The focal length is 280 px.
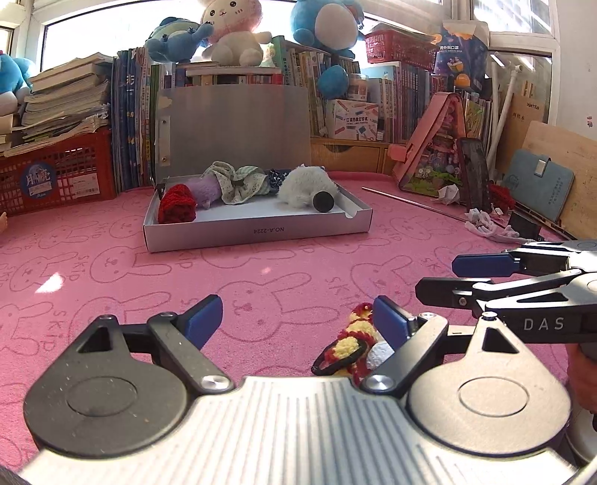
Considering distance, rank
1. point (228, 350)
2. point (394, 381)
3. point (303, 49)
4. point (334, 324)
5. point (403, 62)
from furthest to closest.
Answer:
point (403, 62) → point (303, 49) → point (334, 324) → point (228, 350) → point (394, 381)

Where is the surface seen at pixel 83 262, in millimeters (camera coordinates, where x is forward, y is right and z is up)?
(262, -258, -34)

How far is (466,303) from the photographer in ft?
0.437

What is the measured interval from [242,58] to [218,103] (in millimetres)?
122

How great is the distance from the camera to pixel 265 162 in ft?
1.774

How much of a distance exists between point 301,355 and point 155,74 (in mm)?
551

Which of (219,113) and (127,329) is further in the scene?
(219,113)

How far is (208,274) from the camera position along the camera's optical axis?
273 millimetres

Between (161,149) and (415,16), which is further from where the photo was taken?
(415,16)

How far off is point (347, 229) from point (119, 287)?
0.287 metres

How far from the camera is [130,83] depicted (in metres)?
0.397

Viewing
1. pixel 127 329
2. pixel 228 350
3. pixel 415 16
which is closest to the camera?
pixel 127 329

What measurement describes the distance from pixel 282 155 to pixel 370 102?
292 mm

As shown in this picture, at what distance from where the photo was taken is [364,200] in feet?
1.696

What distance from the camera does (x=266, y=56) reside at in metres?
0.566

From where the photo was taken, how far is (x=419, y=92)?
2.176 feet

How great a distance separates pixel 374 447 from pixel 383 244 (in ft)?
1.107

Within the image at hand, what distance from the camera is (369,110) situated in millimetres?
609

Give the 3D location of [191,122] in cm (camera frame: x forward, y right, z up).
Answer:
(48.2, -20.7, 21.6)

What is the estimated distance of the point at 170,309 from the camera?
220 mm

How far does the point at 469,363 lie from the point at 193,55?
26.11 inches

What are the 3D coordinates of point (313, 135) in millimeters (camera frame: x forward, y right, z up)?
(653, 37, 242)

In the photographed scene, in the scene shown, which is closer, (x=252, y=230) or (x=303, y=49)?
(x=252, y=230)
